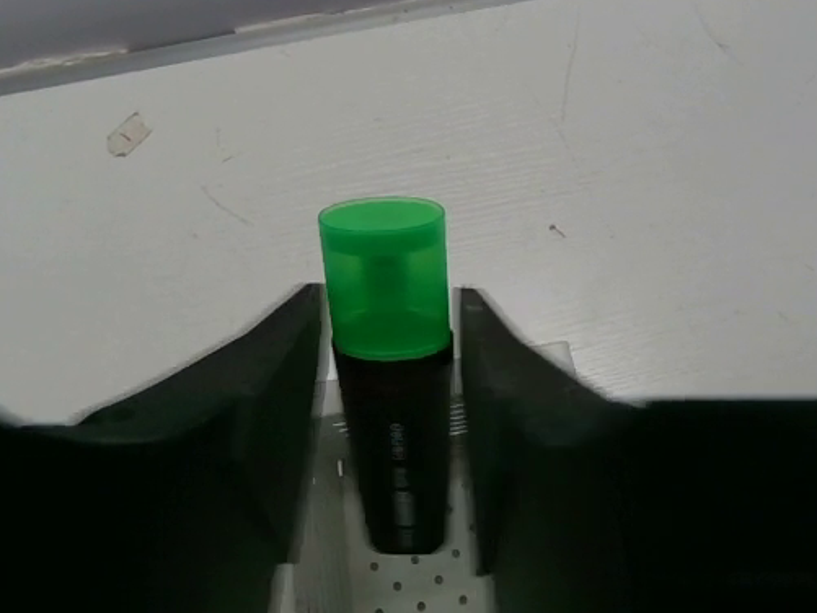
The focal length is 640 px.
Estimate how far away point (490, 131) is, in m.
0.387
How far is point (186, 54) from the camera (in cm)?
43.2
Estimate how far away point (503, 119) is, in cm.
39.0
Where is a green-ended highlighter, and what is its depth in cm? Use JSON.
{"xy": [382, 243], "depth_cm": 12.0}
